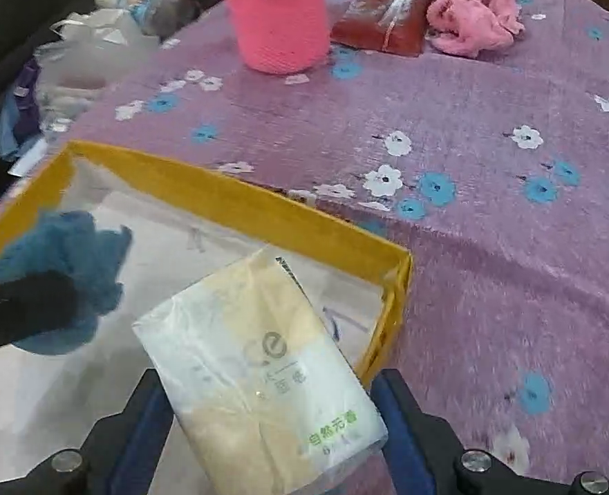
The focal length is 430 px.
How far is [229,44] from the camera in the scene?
0.365 metres

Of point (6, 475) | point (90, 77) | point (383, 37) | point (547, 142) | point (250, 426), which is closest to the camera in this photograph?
point (250, 426)

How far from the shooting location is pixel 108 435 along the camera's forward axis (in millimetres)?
79

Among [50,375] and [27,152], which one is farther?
[27,152]

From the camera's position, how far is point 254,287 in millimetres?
114

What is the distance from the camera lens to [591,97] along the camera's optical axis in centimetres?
27.8

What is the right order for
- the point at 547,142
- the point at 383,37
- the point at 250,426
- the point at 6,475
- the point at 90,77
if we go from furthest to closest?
the point at 90,77
the point at 383,37
the point at 547,142
the point at 6,475
the point at 250,426

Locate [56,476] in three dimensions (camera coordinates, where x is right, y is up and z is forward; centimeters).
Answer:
(-4.7, -4.4, 6.3)

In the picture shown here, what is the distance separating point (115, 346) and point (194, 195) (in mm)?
91

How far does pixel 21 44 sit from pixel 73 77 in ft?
0.987

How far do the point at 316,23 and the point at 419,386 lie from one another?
27.1 cm

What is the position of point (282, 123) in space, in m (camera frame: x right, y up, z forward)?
(-0.015, 0.087, 0.291)

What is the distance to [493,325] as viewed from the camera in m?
0.186

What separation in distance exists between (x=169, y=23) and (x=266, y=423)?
3.538ft

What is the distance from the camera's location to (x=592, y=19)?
1.167ft

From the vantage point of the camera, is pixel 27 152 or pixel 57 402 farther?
pixel 27 152

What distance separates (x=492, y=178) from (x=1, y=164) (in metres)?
1.056

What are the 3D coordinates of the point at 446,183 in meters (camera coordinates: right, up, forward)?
(0.084, 0.038, 0.241)

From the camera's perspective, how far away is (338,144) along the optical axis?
272 mm

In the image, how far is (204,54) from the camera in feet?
1.186

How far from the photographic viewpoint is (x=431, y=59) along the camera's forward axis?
1.047 ft

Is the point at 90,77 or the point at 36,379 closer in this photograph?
the point at 36,379
